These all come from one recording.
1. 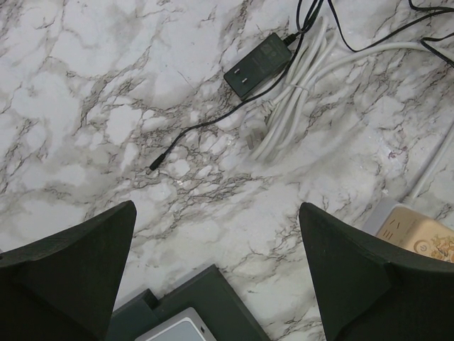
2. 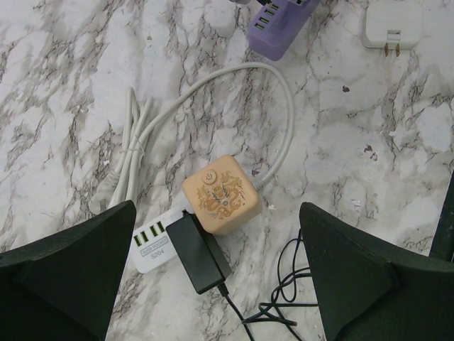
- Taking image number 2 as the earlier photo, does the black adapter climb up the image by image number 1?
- Yes.
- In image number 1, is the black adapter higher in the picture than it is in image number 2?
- Yes.
